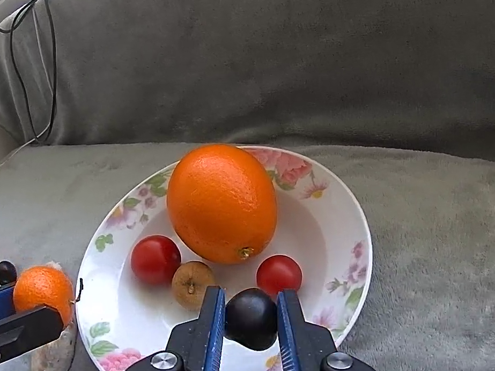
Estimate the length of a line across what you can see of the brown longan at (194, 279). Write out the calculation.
Physical span ≈ 2.7 cm
Endpoints: (178, 303), (206, 264)
Span in pixels = sqrt((206 - 178)^2 + (303 - 264)^2) = 48 px
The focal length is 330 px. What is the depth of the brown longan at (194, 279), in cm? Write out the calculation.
Depth = focal length * physical span / span in pixels = 330 * 2.7 / 48 = 18.6 cm
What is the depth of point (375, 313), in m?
0.165
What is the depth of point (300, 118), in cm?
27.8
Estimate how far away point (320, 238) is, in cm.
18.8
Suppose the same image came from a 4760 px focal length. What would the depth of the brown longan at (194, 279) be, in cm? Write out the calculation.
Depth = focal length * physical span / span in pixels = 4760 * 2.7 / 48 = 267.8 cm
